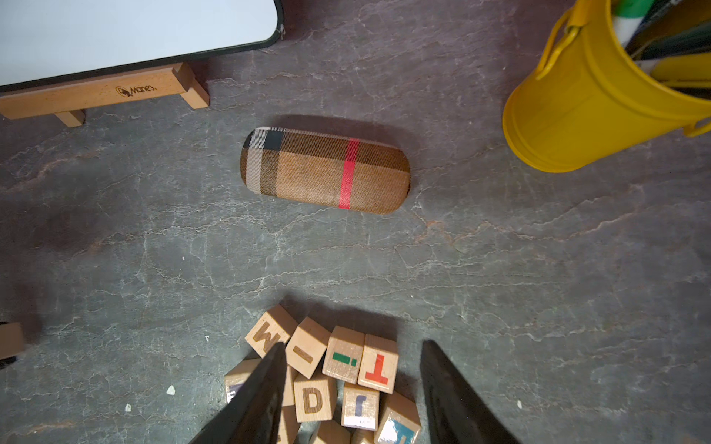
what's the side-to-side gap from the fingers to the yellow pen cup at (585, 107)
14.9 cm to the right
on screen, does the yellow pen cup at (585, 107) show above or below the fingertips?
Above
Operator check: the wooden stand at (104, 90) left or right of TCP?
Left
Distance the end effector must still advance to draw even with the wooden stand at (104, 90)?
Approximately 19.1 cm
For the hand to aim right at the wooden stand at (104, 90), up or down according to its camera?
Up
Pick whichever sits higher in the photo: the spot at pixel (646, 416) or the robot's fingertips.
The robot's fingertips
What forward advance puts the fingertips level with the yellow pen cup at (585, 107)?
Approximately 11.1 cm
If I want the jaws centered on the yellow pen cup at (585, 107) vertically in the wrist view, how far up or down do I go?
7.6 cm up
